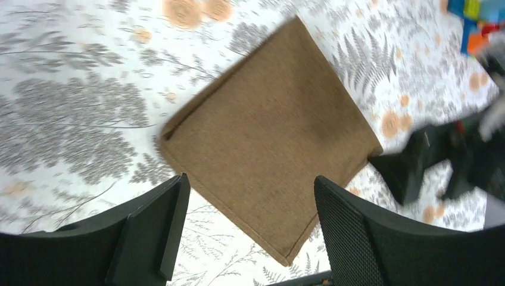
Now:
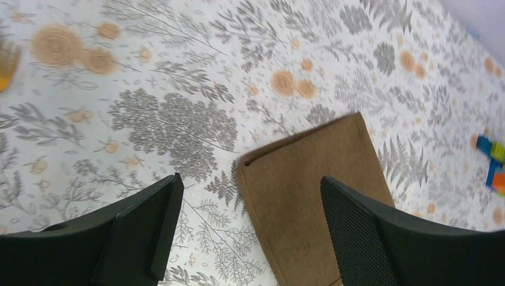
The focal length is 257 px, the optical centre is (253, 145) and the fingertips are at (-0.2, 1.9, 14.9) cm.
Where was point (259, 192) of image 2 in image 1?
[198, 162]
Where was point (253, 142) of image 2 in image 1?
[170, 105]
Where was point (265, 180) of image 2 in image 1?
[198, 147]
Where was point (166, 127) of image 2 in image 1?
[42, 129]
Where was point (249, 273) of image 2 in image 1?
[221, 243]
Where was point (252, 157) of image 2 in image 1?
[174, 125]
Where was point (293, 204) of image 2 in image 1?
[244, 157]
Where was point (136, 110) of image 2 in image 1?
out of view
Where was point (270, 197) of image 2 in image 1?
[213, 162]
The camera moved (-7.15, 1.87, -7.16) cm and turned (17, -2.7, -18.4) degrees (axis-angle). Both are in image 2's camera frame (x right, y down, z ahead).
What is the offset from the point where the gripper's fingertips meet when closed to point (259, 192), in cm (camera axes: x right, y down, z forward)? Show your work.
In image 1: (198, 162)
Lens distortion: small
Corrected for the turn = (198, 162) rotated by (-17, 2.7, 18.4) degrees = (193, 223)
Disparity in x = 193 - 259 = -66 px
Pixels from centre = 193 - 253 = -60 px
Depth = (focal length * move right - pixels from centre * move ahead) / disparity = (257 * (-7.15) - (-60) * (-7.16)) / (-66) = (-1837.55 - 429.6) / (-66) = -2267.15 / (-66) = 34.4 cm
Right of the camera = (x - centre x) * depth / focal length = (259 - 253) * 34.4 / 257 = 0.8 cm
Down from the camera = (y - centre y) * depth / focal length = (192 - 145) * 34.4 / 257 = 6.3 cm
From the fingertips = (right, down, depth) - fingertips = (0.8, 6.3, 34.4) - (-0.2, 1.9, 14.9) = (1.0, 4.4, 19.5) cm
Between the fingers? no
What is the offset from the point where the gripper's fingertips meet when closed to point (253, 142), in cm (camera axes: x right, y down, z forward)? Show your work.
In image 1: (170, 105)
Lens distortion: small
Corrected for the turn = (170, 105) rotated by (-17, 2.7, 18.4) degrees = (189, 159)
Disparity in x = 189 - 253 = -64 px
Pixels from centre = 189 - 253 = -64 px
Depth = (focal length * move right - pixels from centre * move ahead) / disparity = (257 * (-7.15) - (-64) * (-7.16)) / (-64) = (-1837.55 - 458.24) / (-64) = -2295.79 / (-64) = 35.9 cm
Right of the camera = (x - centre x) * depth / focal length = (253 - 253) * 35.9 / 257 = 0.0 cm
Down from the camera = (y - centre y) * depth / focal length = (142 - 145) * 35.9 / 257 = -0.4 cm
From the fingertips = (right, down, depth) - fingertips = (0.0, -0.4, 35.9) - (-0.2, 1.9, 14.9) = (0.2, -2.3, 21.0) cm
Between the fingers? no
